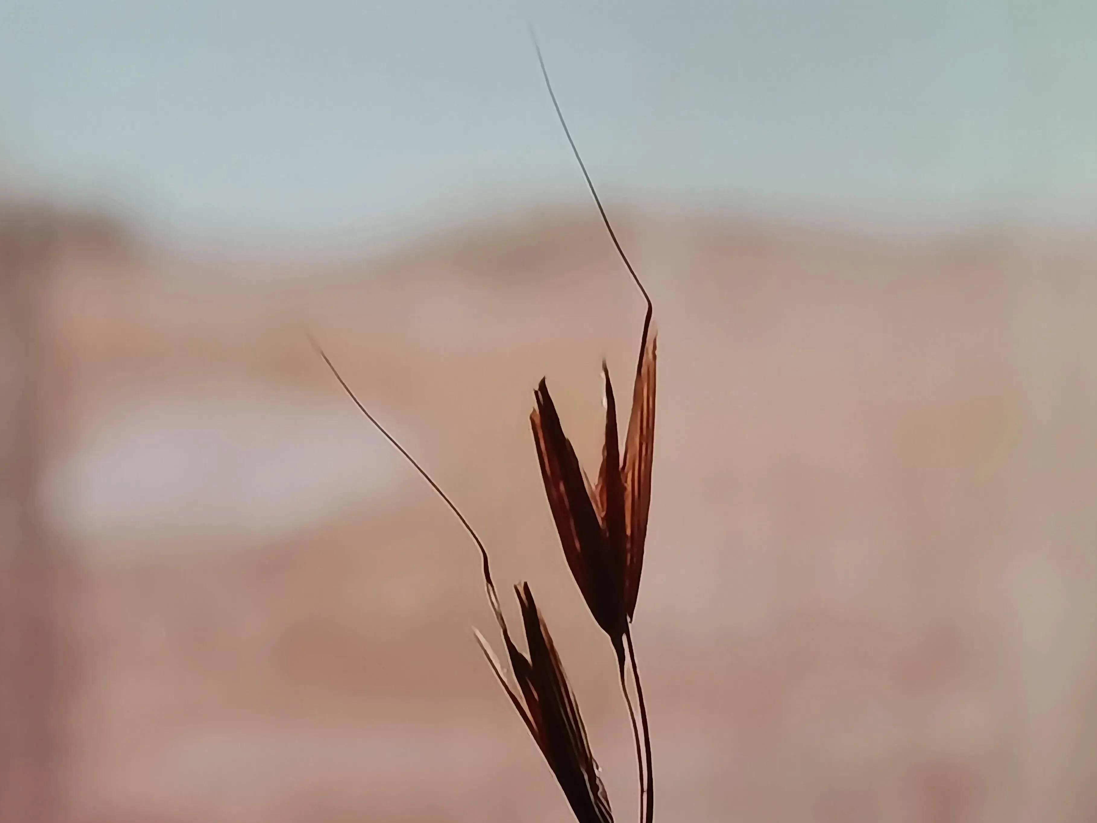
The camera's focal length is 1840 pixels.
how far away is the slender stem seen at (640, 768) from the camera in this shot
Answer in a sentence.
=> The camera sees the slender stem seen at (640, 768) at a depth of 13.4 cm.
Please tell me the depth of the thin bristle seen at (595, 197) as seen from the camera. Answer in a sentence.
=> In this image, the depth of the thin bristle seen at (595, 197) is roughly 13.6 cm.
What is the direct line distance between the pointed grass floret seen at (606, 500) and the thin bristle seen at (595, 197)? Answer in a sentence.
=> The 3D distance between the pointed grass floret seen at (606, 500) and the thin bristle seen at (595, 197) comes to 2.4 cm.
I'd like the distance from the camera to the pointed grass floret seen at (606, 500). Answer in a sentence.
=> Along the camera's viewing axis, the pointed grass floret seen at (606, 500) is 12.7 cm out.
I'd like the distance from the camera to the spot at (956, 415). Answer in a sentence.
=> From where the picture was taken, the spot at (956, 415) is about 13.8 cm away.
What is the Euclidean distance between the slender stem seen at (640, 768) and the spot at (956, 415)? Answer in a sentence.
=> In the real scene, the slender stem seen at (640, 768) and the spot at (956, 415) are separated by 3.5 cm, point to point.
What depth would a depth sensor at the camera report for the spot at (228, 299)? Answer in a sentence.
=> The camera is separated from the spot at (228, 299) by 13.5 cm.
